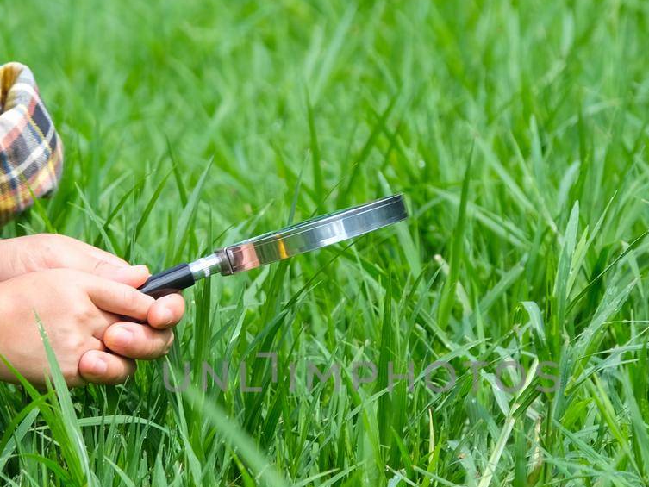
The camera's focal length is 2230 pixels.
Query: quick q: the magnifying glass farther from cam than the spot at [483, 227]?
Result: No.
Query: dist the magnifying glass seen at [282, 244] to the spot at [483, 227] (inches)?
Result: Roughly 12.6 inches.
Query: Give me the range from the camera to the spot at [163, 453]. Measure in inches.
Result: Roughly 46.7 inches.
